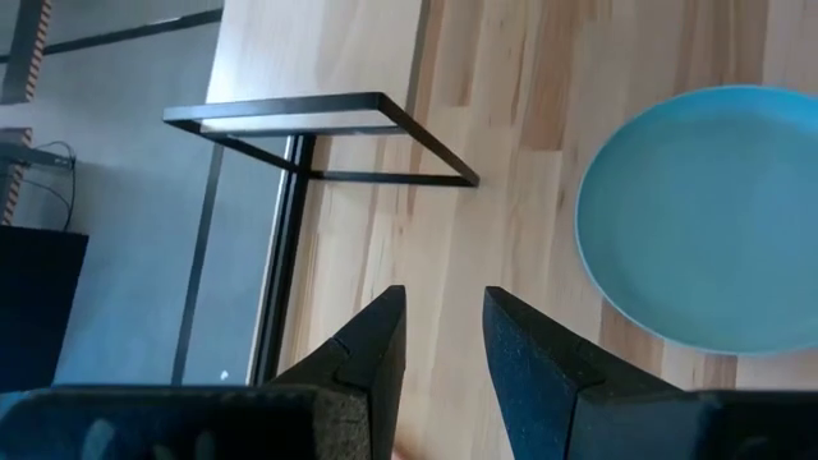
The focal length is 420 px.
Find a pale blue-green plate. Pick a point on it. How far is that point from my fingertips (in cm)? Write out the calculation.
Where the fingertips would meet: at (450, 306), depth ≈ 11.0 cm
Pale blue-green plate: at (697, 202), depth ≈ 30.5 cm
Ahead = object depth − fingertip depth = 30.5 − 11.0 = 19.5 cm
Right of the fingertips ≈ 20.2 cm
Down from the fingertips ≈ -4.2 cm
Distance = √(ahead² + right² + down²) = √(19.5² + 20.2² + (-4.2)²) = 28.4 cm
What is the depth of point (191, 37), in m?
2.120
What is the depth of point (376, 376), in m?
0.062
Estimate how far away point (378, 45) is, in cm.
27.3
